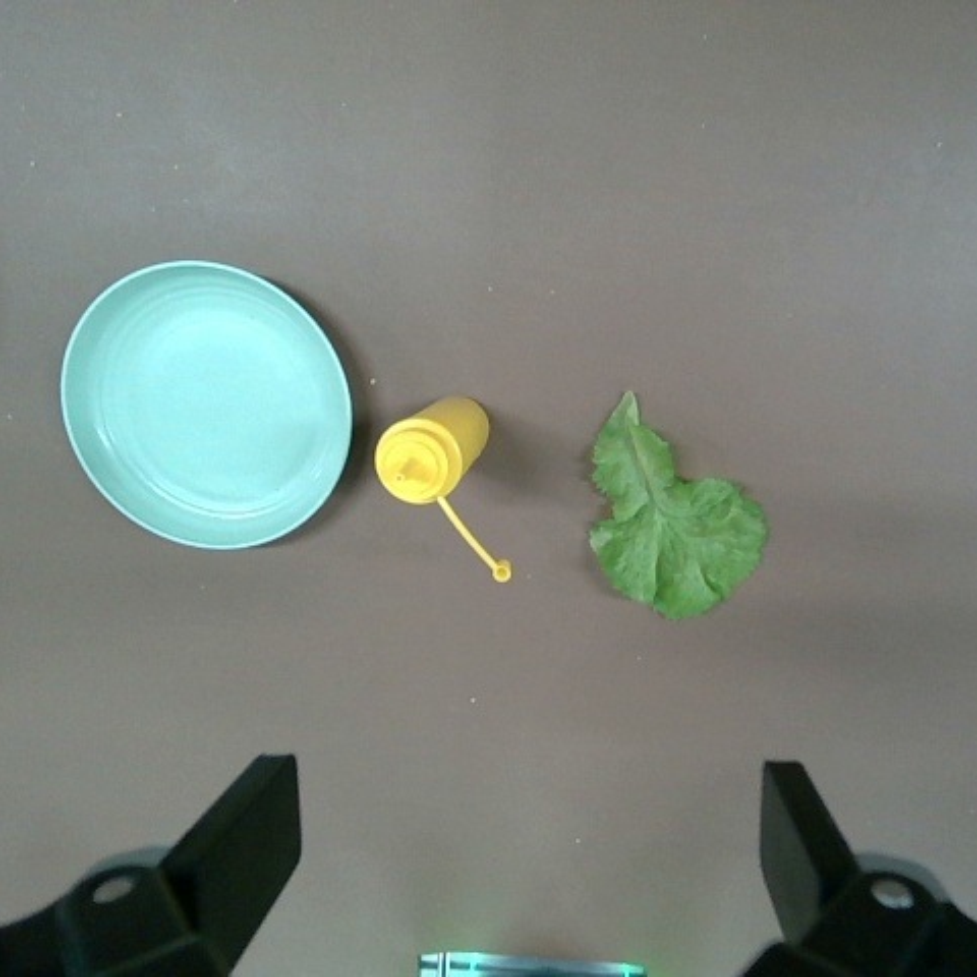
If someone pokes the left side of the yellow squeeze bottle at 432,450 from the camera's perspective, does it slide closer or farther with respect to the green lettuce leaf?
closer
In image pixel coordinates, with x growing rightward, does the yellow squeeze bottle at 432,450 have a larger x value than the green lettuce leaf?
no
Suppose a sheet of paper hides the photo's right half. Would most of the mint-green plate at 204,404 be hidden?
no
